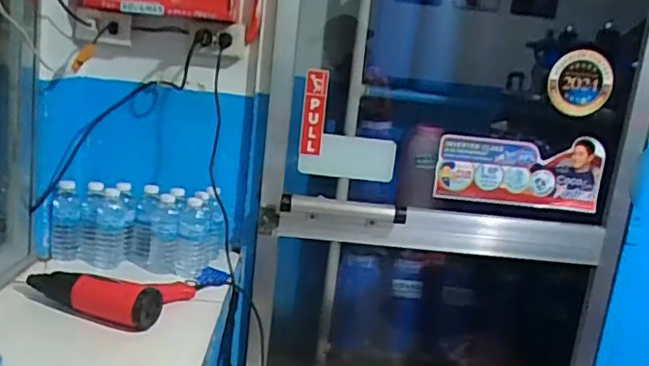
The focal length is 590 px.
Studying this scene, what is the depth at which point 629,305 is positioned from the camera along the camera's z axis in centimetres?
153.2

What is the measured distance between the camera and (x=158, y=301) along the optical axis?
3.444 feet

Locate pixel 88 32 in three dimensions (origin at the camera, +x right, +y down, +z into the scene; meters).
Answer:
(-0.514, -0.327, 1.292)

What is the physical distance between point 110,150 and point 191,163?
196 mm

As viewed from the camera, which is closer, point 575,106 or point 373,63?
point 575,106

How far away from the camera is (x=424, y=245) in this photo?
1443 mm

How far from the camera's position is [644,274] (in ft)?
4.953

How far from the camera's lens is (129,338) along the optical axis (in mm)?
1113

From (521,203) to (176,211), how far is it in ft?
2.687

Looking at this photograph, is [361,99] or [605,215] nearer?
[605,215]

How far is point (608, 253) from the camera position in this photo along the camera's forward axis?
1.492m

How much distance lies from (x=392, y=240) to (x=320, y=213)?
0.617ft

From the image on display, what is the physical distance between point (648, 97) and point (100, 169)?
1289 mm

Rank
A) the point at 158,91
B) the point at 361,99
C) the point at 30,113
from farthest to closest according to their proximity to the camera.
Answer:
1. the point at 361,99
2. the point at 158,91
3. the point at 30,113

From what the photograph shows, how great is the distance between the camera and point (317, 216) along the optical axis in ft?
4.508

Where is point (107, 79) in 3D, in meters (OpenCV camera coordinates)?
(-0.496, -0.236, 1.356)

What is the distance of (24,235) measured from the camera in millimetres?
1234

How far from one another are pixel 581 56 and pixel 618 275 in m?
0.563

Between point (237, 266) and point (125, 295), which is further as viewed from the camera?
point (237, 266)

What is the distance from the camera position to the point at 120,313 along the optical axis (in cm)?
103.1

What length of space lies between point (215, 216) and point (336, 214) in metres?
0.276

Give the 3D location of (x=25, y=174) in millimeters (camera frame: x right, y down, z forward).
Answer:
(-629, -17, 1251)

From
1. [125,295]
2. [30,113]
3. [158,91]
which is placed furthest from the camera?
[158,91]
